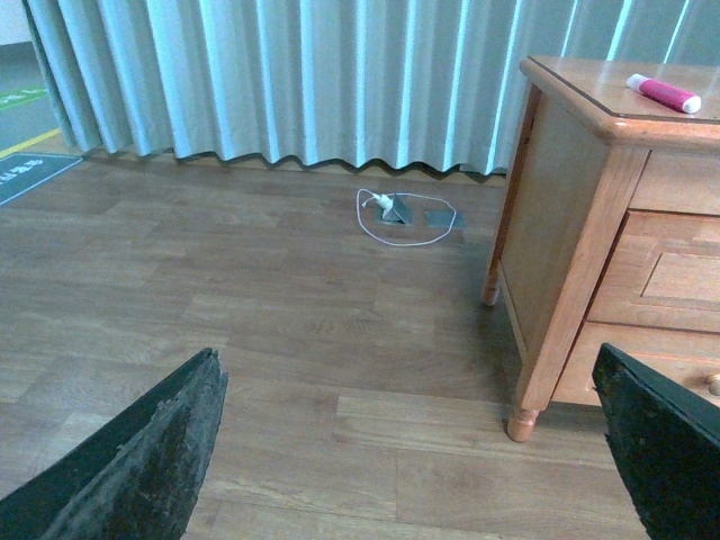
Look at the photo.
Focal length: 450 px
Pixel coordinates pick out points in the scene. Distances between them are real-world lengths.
Please give distance of the spot at pixel (190, 363) from the spot at pixel (485, 62). About 1605 mm.
How much extra distance from the camera does the spot at pixel (485, 62) have compared with the spot at pixel (333, 298)? About 423 mm.
Next: the spot at pixel (136, 244) or the spot at pixel (197, 423), which is closer to the camera? The spot at pixel (197, 423).
How far does the spot at pixel (28, 344) lie from the point of view of this shot? About 876 mm.
